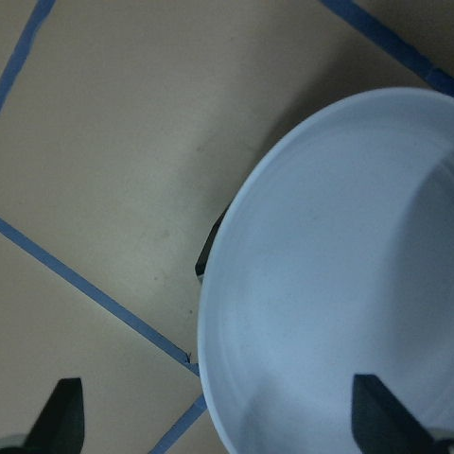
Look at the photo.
how far r the fingers from the plate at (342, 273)
[m] -> 0.124
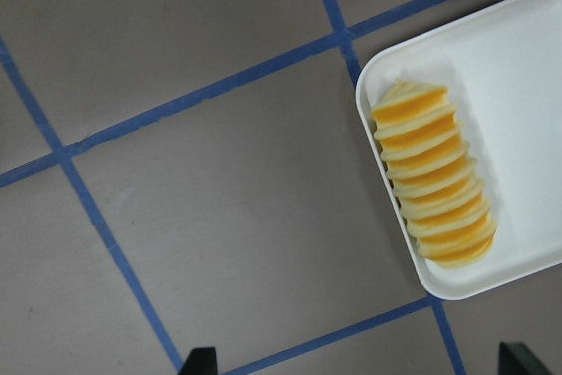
how far r the fingers from the plate at (536, 68)
[m] -> 0.293
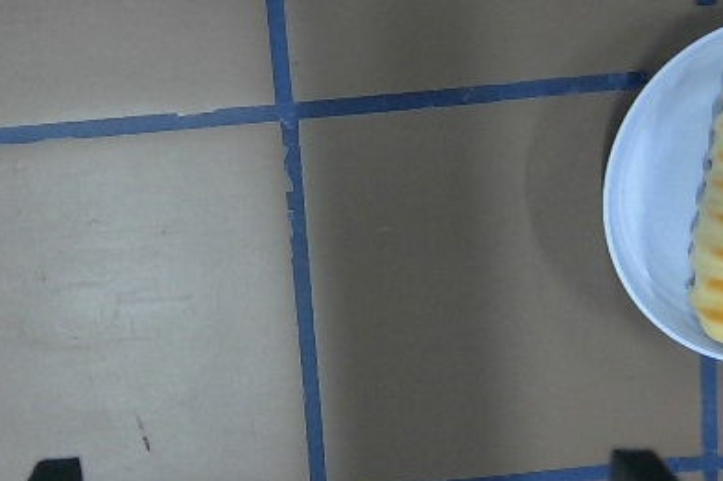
how far r the fingers from the plate at (661, 144)
[m] -> 0.395
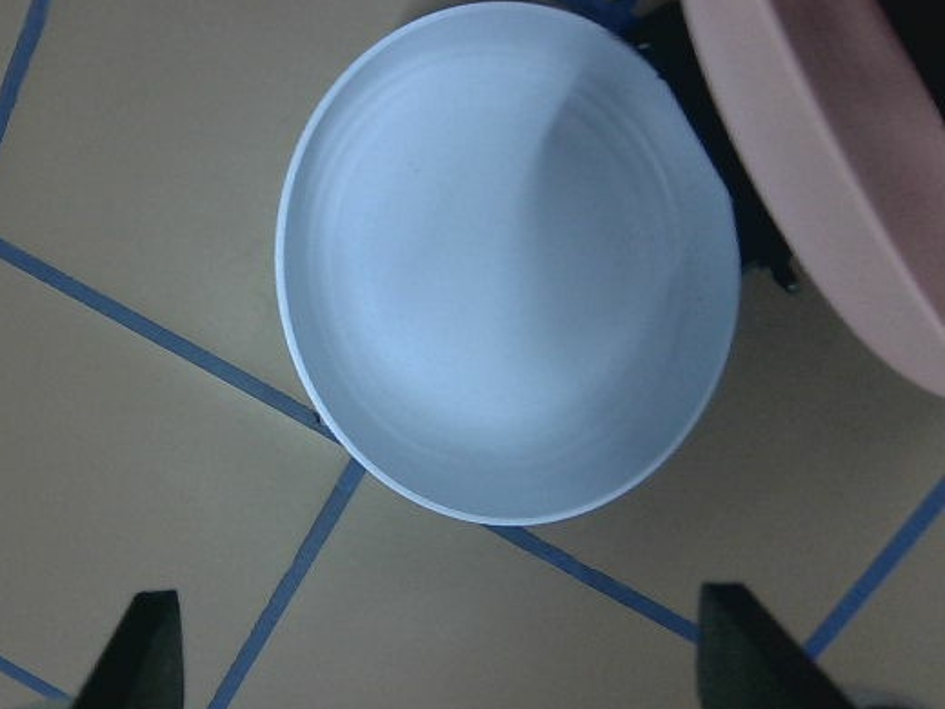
how far r the fingers from the plate at (506, 255)
[m] -> 0.230
